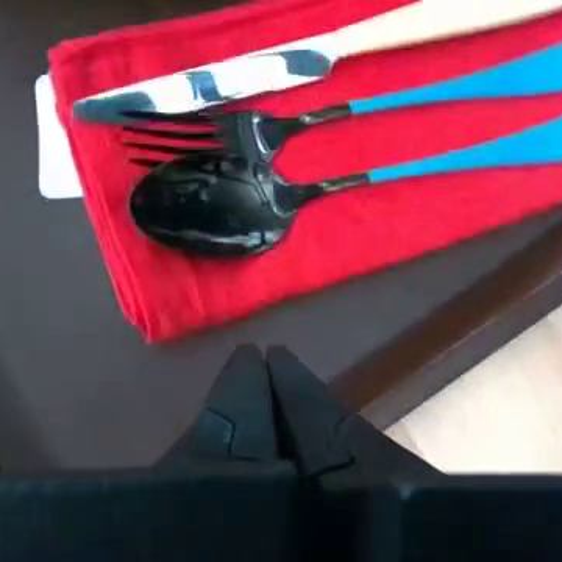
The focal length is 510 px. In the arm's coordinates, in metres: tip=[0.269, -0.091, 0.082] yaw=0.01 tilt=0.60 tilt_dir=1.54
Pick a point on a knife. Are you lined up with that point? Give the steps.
Knife: at (239, 74)
Where the gripper would land, going straight down: (248, 391)
Gap right in the picture ≈ -0.003 m
Gap up in the picture ≈ 0.127 m
Picture right, in the arm's axes = (cos(yaw), sin(yaw)) = (cos(0.01), sin(0.01)) = (1.000, 0.010)
Picture up, in the arm's axes = (-sin(yaw), cos(yaw)) = (-0.010, 1.000)
Move = gap right * picture right + gap up * picture up = -0.003 * (1.000, 0.010) + 0.127 * (-0.010, 1.000) = (-0.004, 0.127) m
Target = tip + move = (0.269, -0.091) + (-0.004, 0.127) = (0.265, 0.036) m
Distance to move = sqrt((-0.004)^2 + 0.127^2) = 0.127 m
Lined up (within 0.02 m)? 0.127 >= 0.02, so no
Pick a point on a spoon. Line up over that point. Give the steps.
Spoon: at (224, 200)
Where the gripper would land, going straight down: (248, 391)
Gap right in the picture ≈ -0.009 m
Gap up in the picture ≈ 0.072 m
Picture right, in the arm's axes = (cos(yaw), sin(yaw)) = (cos(0.01), sin(0.01)) = (1.000, 0.010)
Picture up, in the arm's axes = (-sin(yaw), cos(yaw)) = (-0.010, 1.000)
Move = gap right * picture right + gap up * picture up = -0.009 * (1.000, 0.010) + 0.072 * (-0.010, 1.000) = (-0.010, 0.072) m
Target = tip + move = (0.269, -0.091) + (-0.010, 0.072) = (0.259, -0.019) m
Distance to move = sqrt((-0.010)^2 + 0.072^2) = 0.073 m
Lined up before moving (within 0.02 m)? 0.073 >= 0.02, so no
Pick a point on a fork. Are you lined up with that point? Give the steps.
Fork: at (380, 102)
Where the gripper would land, going straight down: (248, 391)
Gap right in the picture ≈ 0.055 m
Gap up in the picture ≈ 0.116 m
Picture right, in the arm's axes = (cos(yaw), sin(yaw)) = (cos(0.01), sin(0.01)) = (1.000, 0.010)
Picture up, in the arm's axes = (-sin(yaw), cos(yaw)) = (-0.010, 1.000)
Move = gap right * picture right + gap up * picture up = 0.055 * (1.000, 0.010) + 0.116 * (-0.010, 1.000) = (0.054, 0.117) m
Target = tip + move = (0.269, -0.091) + (0.054, 0.117) = (0.323, 0.026) m
Distance to move = sqrt(0.054^2 + 0.117^2) = 0.129 m
Lined up (within 0.02 m)? 0.129 >= 0.02, so no
